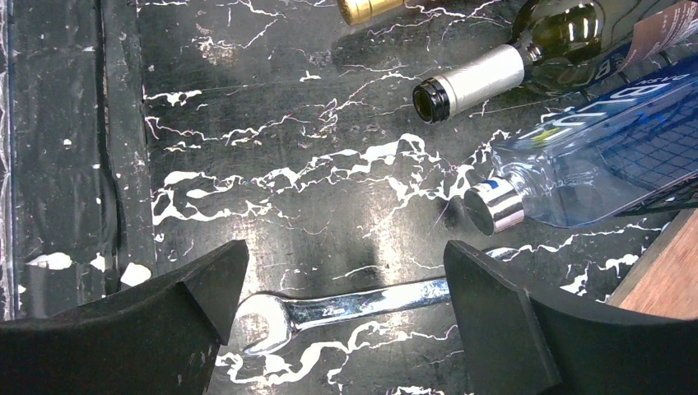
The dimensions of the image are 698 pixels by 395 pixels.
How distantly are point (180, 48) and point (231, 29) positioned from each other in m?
0.044

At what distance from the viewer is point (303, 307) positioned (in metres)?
0.264

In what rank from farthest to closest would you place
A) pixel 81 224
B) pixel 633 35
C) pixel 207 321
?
1. pixel 81 224
2. pixel 633 35
3. pixel 207 321

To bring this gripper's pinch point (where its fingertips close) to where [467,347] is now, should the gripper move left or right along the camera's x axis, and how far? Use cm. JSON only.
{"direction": "right", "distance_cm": 4.2}

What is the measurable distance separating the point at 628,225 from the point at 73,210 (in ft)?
1.437

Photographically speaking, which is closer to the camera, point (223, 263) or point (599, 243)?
point (223, 263)

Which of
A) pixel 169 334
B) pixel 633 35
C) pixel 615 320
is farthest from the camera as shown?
pixel 633 35

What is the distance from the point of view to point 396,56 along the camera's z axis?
29.3 cm

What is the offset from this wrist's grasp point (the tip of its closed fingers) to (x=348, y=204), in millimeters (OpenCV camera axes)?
(1, -16, 129)

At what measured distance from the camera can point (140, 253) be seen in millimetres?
277

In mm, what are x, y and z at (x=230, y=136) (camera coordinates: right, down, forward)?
(-93, -51, 279)

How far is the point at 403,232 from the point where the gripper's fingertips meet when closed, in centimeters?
13.6

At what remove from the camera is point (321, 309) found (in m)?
0.265

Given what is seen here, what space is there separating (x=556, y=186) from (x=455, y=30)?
16.5 cm

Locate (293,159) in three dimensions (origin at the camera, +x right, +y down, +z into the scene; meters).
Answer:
(-0.044, -0.033, 0.280)

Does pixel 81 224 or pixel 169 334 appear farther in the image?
pixel 81 224

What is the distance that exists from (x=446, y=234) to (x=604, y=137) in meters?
0.121

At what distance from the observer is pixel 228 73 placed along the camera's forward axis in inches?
11.21

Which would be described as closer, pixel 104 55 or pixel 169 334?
pixel 169 334

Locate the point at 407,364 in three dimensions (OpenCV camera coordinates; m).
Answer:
(0.043, 0.122, 0.267)

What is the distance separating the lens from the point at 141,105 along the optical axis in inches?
11.12

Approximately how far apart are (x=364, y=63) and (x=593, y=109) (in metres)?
0.169

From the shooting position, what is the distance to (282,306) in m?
0.261

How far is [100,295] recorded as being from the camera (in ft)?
0.870

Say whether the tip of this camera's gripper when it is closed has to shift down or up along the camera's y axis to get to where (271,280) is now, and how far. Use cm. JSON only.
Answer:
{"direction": "down", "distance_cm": 4.0}

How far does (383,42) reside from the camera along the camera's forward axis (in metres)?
0.294

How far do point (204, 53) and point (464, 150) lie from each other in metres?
0.223
